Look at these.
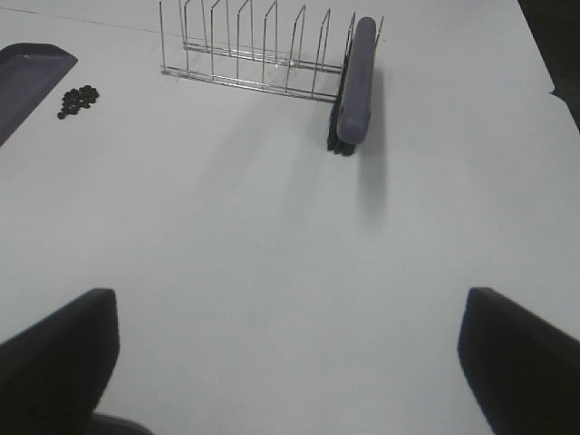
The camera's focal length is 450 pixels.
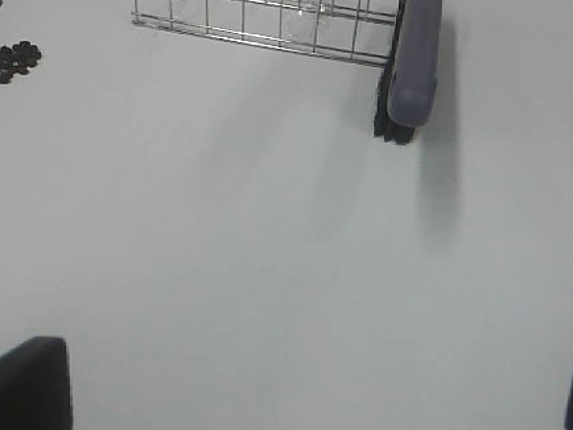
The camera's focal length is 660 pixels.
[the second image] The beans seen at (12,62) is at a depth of 60.8 centimeters.
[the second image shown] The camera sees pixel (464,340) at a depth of 42.4 centimeters.
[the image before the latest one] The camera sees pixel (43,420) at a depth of 8.5 centimeters.
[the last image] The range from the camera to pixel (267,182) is 52.0 centimeters.
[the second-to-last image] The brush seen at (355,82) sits 44.0 centimeters from the camera.
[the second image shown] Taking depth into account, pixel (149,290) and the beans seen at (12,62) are 29.3 centimeters apart.
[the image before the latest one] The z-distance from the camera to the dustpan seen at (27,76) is 62.4 centimeters.
